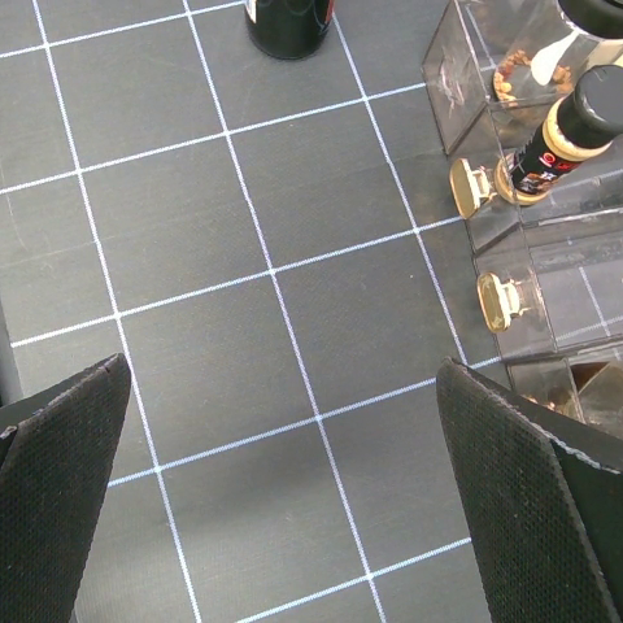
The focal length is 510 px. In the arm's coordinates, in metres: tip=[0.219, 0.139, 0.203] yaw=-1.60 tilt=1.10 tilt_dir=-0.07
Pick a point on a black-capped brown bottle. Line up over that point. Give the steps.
Black-capped brown bottle: at (286, 29)
Spot straight below the gripper: (259, 401)
Gap right in the image ≈ 0.012 m
Gap up in the image ≈ 0.255 m
Image right, in the arm's axes = (cos(yaw), sin(yaw)) = (cos(-1.60), sin(-1.60)) = (-0.029, -1.000)
Image up, in the arm's axes = (-sin(yaw), cos(yaw)) = (1.000, -0.029)
Move = gap right × image right + gap up × image up = 0.012 × (-0.029, -1.000) + 0.255 × (1.000, -0.029) = (0.255, -0.019) m
Goal = tip + move = (0.219, 0.139) + (0.255, -0.019) = (0.474, 0.120) m
Length of the move = √(0.255² + (-0.019)²) = 0.256 m
Lined up already (within 0.02 m)? 0.256 ≥ 0.02, so no
